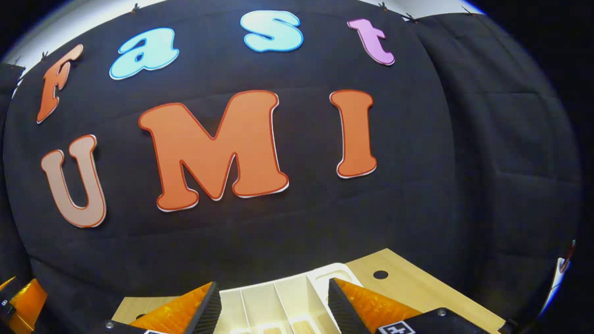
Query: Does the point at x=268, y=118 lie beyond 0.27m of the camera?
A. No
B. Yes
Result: B.
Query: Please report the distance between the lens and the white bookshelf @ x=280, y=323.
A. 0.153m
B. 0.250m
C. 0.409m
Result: C.
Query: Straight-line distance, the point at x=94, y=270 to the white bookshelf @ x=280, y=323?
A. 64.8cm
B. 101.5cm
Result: A.
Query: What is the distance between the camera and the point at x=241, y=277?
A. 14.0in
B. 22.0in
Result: B.
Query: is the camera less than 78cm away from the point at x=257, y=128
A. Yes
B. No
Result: A.
